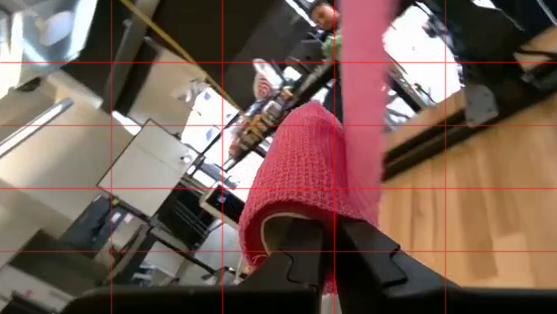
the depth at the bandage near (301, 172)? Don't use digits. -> Ten centimetres
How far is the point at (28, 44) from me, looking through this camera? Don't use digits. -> Three hundred twenty-one centimetres
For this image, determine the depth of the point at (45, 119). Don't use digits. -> Three hundred seventy-two centimetres
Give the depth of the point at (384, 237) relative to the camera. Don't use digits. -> Eight centimetres
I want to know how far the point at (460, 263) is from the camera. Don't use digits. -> Forty-three centimetres
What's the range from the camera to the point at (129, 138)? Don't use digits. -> Four hundred sixty centimetres
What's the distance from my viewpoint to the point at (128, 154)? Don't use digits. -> Four hundred forty centimetres
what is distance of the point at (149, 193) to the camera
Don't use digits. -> Four hundred thirty-two centimetres
